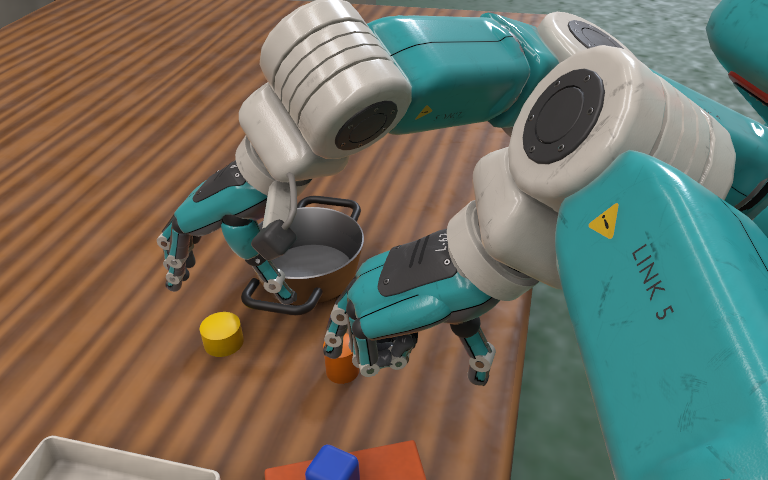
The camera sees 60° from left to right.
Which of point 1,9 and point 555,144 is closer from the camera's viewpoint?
point 555,144

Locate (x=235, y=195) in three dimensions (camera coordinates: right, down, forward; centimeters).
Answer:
(-8.2, -2.5, 37.3)

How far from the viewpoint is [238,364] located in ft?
2.175

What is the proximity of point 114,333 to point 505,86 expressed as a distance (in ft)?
1.646

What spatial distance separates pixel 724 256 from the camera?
0.169 metres

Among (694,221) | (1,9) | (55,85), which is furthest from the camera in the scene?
(1,9)

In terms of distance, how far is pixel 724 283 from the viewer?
164 millimetres

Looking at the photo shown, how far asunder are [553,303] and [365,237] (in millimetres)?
1190

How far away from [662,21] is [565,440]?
2901 millimetres

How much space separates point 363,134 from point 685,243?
0.189 m

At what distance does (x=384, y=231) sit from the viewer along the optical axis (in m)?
0.833

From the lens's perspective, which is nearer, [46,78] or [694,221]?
[694,221]

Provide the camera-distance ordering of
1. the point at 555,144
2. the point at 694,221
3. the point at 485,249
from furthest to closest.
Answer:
the point at 485,249
the point at 555,144
the point at 694,221

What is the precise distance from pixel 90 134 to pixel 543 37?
0.842 meters

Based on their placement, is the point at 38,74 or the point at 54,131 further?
the point at 38,74

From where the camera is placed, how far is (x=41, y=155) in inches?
39.74

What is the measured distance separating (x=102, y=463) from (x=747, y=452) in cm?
54.2

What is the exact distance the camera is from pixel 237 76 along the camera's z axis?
1.225 metres

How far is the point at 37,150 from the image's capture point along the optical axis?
1022mm

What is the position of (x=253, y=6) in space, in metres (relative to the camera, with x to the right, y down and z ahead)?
(-0.299, -0.535, 1.540)

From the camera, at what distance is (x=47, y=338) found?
69.9 centimetres

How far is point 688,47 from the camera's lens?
3349 mm

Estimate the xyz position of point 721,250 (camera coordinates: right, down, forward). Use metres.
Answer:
(0.086, 0.003, 0.171)
